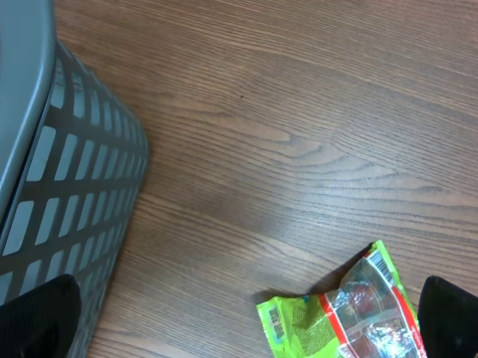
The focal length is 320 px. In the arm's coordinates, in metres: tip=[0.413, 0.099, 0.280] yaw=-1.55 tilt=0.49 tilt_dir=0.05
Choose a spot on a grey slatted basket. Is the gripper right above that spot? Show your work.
Grey slatted basket: pixel (59, 152)
Where the gripper would land: (248, 217)
Error right in the image ≈ -0.096 m
Error up in the image ≈ 0.049 m
Image right, in the arm's axes = (cos(yaw), sin(yaw)) = (cos(-1.55), sin(-1.55)) = (0.021, -1.000)
Image up, in the arm's axes = (-sin(yaw), cos(yaw)) = (1.000, 0.021)
Move = error right · image right + error up · image up = -0.096 · (0.021, -1.000) + 0.049 · (1.000, 0.021) = (0.047, 0.097) m
Target = tip + move = (0.413, 0.099) + (0.047, 0.097) = (0.460, 0.196) m
Length of the move = √(0.047² + 0.097²) = 0.108 m
Lined up (within 0.02 m)? 0.108 ≥ 0.02, so no
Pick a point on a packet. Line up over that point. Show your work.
Packet: pixel (354, 322)
Where the gripper would land: (248, 217)
Error right in the image ≈ 0.113 m
Error up in the image ≈ -0.105 m
Image right, in the arm's axes = (cos(yaw), sin(yaw)) = (cos(-1.55), sin(-1.55)) = (0.021, -1.000)
Image up, in the arm's axes = (-sin(yaw), cos(yaw)) = (1.000, 0.021)
Move = error right · image right + error up · image up = 0.113 · (0.021, -1.000) + (-0.105) · (1.000, 0.021) = (-0.103, -0.115) m
Target = tip + move = (0.413, 0.099) + (-0.103, -0.115) = (0.310, -0.016) m
Length of the move = √((-0.103)² + (-0.115)²) = 0.154 m
Lined up already (within 0.02 m)? 0.154 ≥ 0.02, so no
